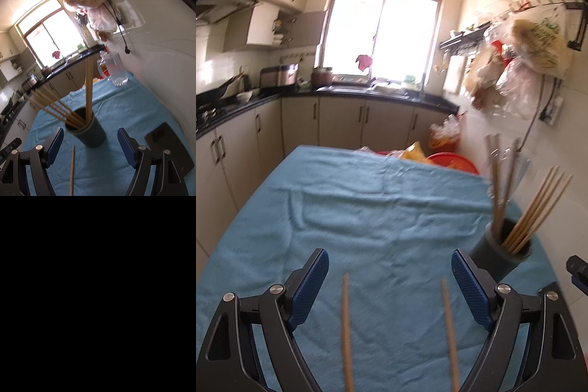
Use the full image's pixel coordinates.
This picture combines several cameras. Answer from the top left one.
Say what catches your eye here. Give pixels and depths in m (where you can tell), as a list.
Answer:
- dark grey cylindrical holder [88, 132]: 0.199 m
- clear glass mug [116, 72]

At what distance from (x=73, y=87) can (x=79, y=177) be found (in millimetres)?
1477

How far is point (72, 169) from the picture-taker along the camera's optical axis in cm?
20.1

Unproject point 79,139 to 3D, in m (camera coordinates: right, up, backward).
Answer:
(-0.045, -0.105, -0.216)

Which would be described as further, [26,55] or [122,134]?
[26,55]

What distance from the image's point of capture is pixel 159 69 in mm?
346

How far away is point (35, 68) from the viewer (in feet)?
5.604

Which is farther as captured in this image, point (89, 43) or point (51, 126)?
point (89, 43)

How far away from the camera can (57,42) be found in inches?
62.82

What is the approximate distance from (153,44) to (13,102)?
83.52 inches

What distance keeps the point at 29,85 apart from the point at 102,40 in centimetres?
145.1

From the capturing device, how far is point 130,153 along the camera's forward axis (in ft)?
0.229

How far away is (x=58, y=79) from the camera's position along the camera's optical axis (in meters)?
1.427

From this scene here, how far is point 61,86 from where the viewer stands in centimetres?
150.9

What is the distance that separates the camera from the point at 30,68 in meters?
1.664

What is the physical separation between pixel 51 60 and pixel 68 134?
2016mm

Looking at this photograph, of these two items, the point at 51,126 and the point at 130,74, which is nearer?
the point at 51,126

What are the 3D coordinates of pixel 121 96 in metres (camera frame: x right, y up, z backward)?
(0.095, 0.008, -0.375)
